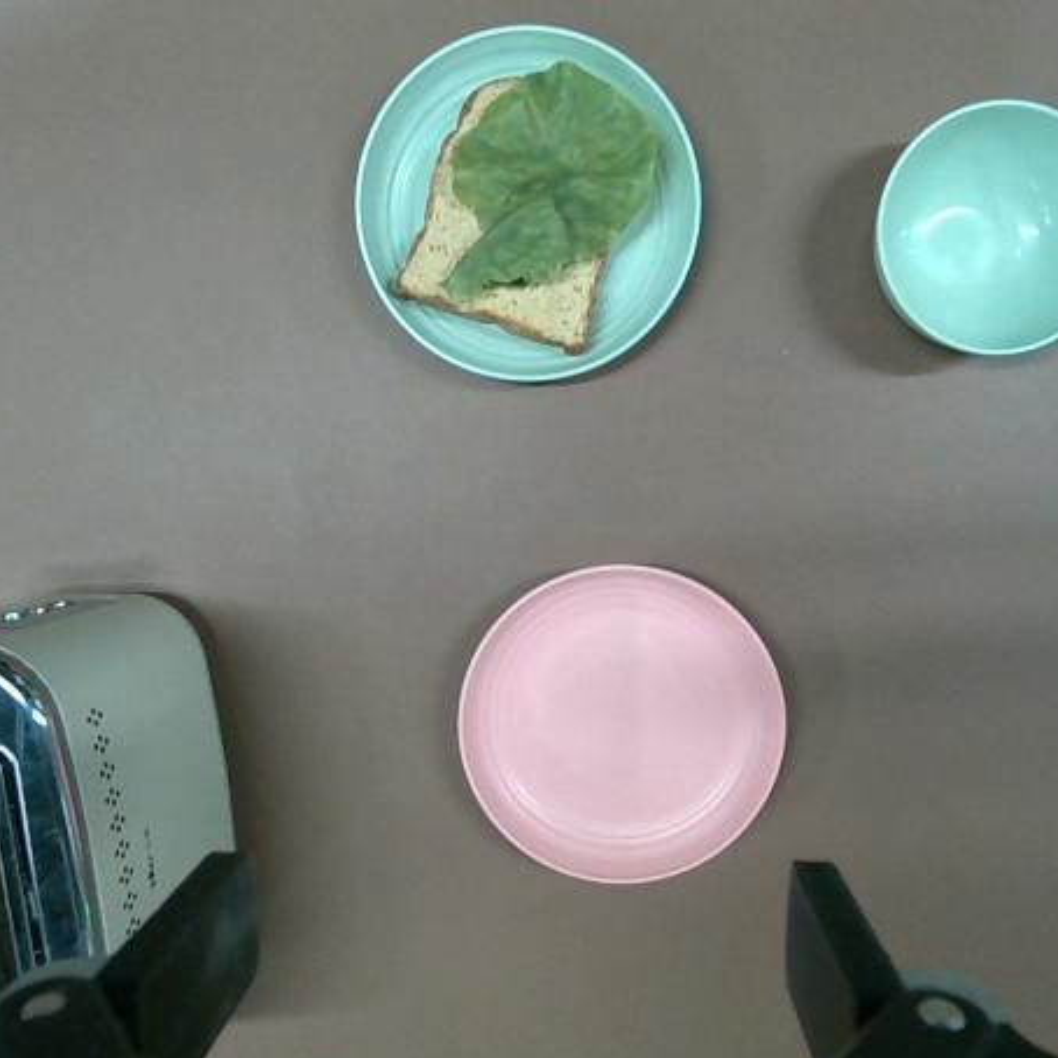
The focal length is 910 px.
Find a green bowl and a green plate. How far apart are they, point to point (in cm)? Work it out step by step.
Green bowl: at (996, 227), depth ≈ 52.1 cm
Green plate: at (658, 262), depth ≈ 52.9 cm
Offset in the image plane ≈ 19.7 cm
Depth offset = 52.9 - 52.1 = 0.8 cm
Distance = √(offset in the image plane² + depth offset²) = √(19.7² + 0.8²) = 19.7 cm
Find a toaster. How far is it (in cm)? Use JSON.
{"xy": [24, 791], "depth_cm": 39.6}
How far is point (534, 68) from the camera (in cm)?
51.5
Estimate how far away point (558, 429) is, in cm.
54.9
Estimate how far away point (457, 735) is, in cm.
57.1
